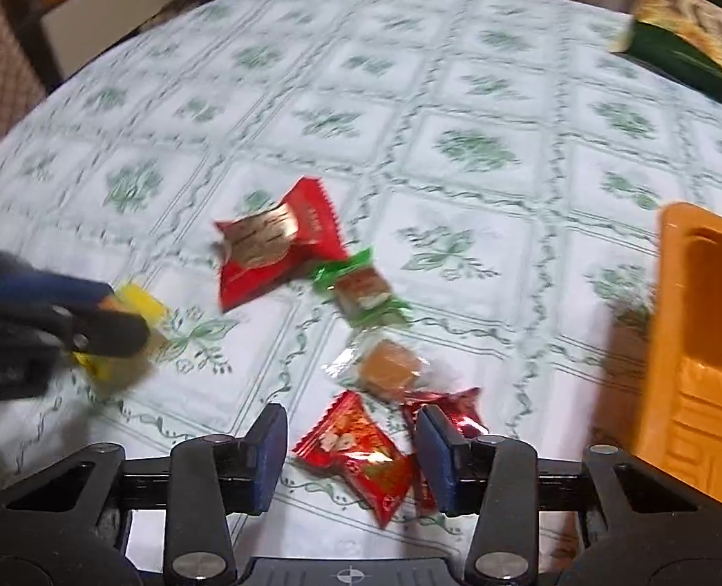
Estimate how far from the lens the surface at (660,347) is. Report lengths in cm. Round it.
=> 14
Estimate the camera's range to the surface at (247,115). Report lengths in cm. Round it.
=> 34
From the camera, how far is the surface at (494,485), in cm? Round it.
=> 8
Depth estimate for the surface at (693,24), please. Report lengths in cm. Round it.
=> 35
Next, the distance between the surface at (494,485) and the surface at (600,234). Report lengths in cm. Round it.
=> 22
